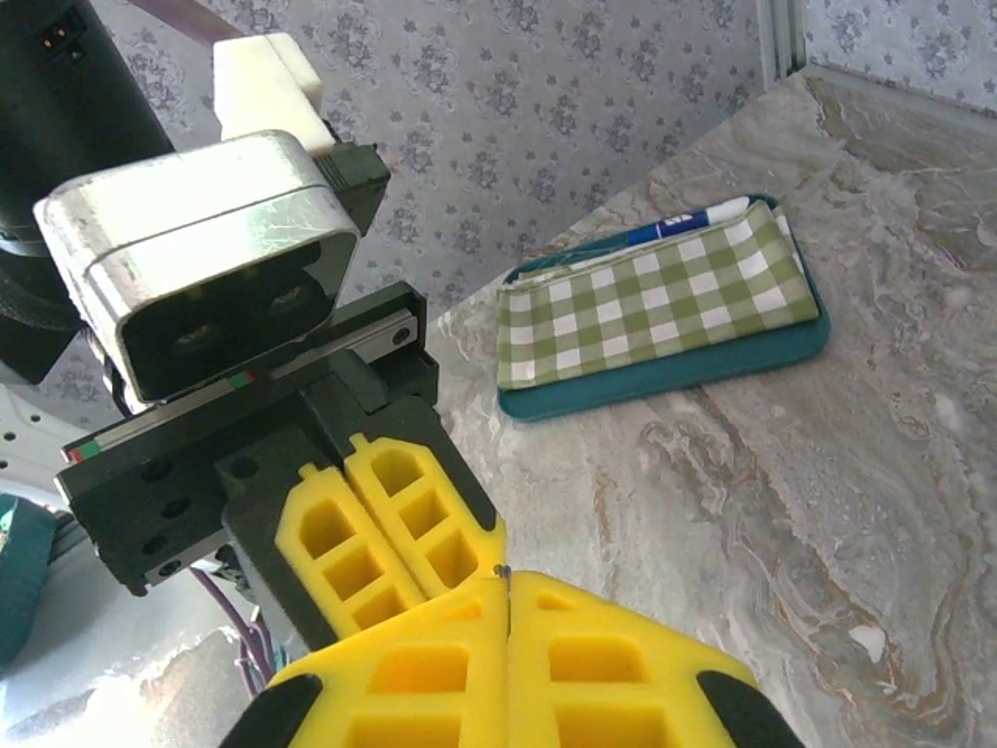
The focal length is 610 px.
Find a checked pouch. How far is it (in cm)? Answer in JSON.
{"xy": [608, 320], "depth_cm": 62.0}
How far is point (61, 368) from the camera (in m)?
0.633
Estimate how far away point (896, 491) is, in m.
0.424
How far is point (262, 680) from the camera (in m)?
0.543
